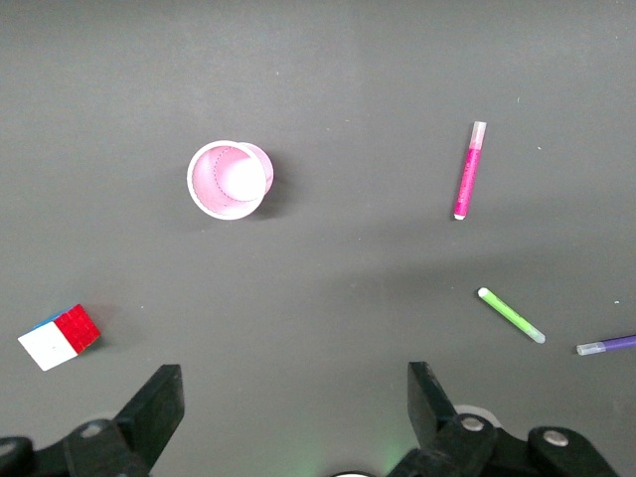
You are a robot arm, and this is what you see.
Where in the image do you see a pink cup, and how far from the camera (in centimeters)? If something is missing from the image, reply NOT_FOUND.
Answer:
(229, 179), 53.1 centimeters
